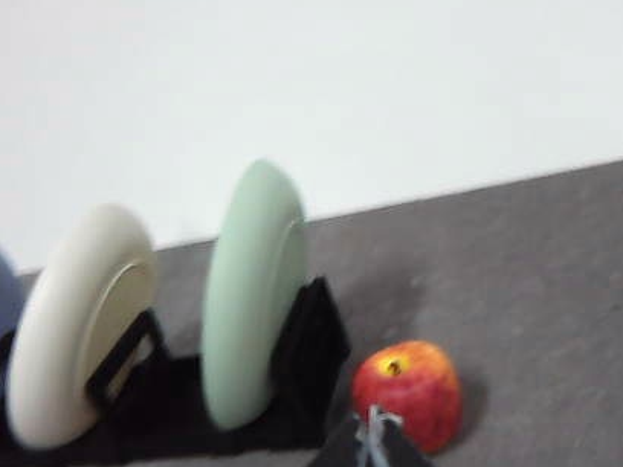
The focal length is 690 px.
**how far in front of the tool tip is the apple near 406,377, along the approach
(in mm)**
271 millimeters

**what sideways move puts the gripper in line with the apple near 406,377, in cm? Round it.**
Right 2 centimeters

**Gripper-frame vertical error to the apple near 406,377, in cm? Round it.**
Down 13 centimeters

